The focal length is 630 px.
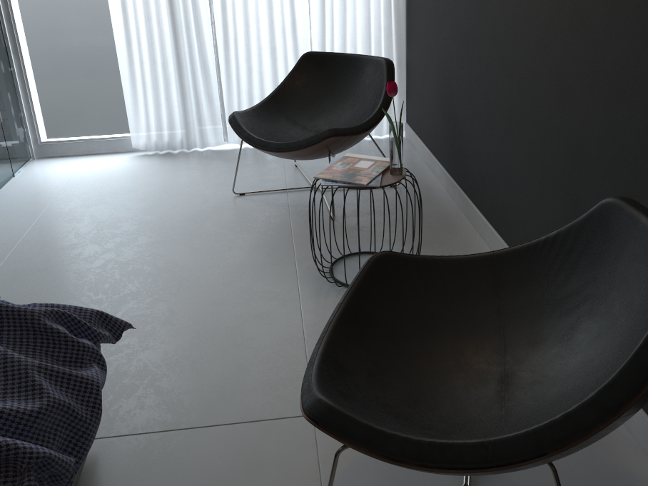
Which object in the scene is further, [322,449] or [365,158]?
[365,158]

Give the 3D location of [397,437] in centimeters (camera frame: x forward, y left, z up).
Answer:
(117, -13, -35)

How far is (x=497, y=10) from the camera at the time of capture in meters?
2.40

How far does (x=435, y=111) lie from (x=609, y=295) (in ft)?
7.19

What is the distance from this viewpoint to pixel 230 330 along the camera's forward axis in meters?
2.30

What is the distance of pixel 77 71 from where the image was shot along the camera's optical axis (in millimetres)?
4034

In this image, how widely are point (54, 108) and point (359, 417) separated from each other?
3.65 m

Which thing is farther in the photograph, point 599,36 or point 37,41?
point 37,41

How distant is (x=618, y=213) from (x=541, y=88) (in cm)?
77

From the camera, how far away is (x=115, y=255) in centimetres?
287

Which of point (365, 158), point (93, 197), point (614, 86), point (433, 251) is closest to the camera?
point (614, 86)

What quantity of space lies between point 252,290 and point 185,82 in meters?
2.00

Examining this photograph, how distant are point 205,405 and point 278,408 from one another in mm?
224

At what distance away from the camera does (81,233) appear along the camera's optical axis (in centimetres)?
310

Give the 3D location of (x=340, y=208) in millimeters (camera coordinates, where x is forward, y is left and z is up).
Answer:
(3226, -82, 176)

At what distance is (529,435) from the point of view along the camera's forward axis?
1090 millimetres

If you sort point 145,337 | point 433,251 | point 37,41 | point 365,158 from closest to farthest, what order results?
point 145,337, point 365,158, point 433,251, point 37,41

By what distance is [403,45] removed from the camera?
159 inches

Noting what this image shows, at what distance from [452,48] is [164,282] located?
5.78 ft

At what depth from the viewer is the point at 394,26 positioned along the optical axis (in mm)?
3997

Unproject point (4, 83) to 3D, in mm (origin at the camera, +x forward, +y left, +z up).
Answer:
(3805, 1945, 973)

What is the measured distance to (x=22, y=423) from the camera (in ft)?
3.73

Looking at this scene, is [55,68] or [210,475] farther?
[55,68]
